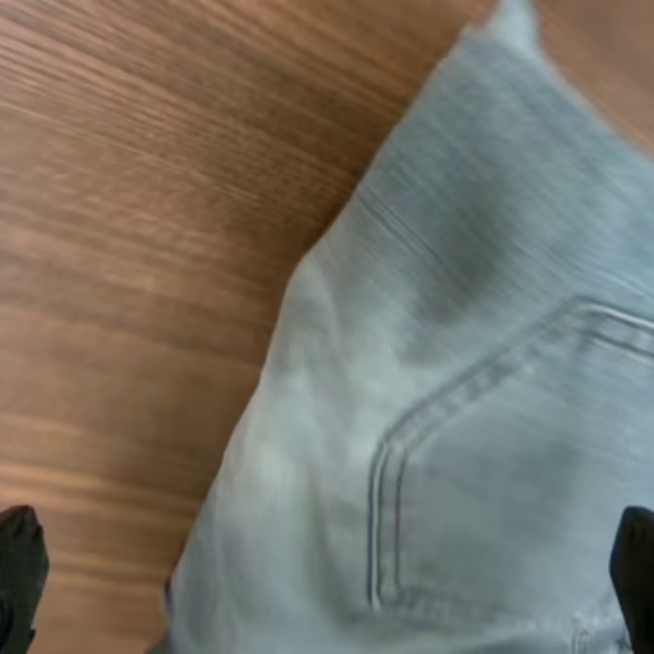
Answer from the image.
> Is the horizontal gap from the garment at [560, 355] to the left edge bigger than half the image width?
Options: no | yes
yes
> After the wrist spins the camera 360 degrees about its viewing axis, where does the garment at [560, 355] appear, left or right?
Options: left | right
right
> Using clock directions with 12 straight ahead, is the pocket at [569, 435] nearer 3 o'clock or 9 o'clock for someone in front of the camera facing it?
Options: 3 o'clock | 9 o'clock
9 o'clock
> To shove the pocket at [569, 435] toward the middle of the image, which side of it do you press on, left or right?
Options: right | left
right
